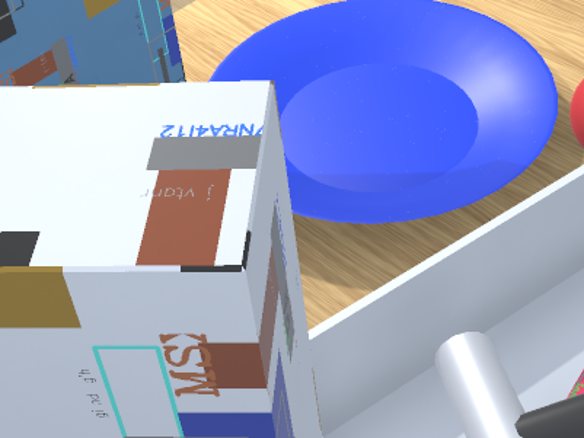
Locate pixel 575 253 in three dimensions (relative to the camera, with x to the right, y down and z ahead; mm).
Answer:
(146, 18, 583)

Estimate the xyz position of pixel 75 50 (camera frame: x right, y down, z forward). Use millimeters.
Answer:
(-99, -77, 520)

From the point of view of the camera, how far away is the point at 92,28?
52.1cm

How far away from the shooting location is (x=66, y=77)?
52.4cm

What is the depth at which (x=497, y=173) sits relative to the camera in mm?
630

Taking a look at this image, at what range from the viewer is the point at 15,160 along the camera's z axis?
24.4 centimetres

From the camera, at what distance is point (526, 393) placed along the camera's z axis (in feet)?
1.781

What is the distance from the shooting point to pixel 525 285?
0.570m

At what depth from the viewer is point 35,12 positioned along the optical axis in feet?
1.621

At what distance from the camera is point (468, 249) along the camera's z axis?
20.48 inches

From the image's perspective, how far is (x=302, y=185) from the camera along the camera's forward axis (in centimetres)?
65.4
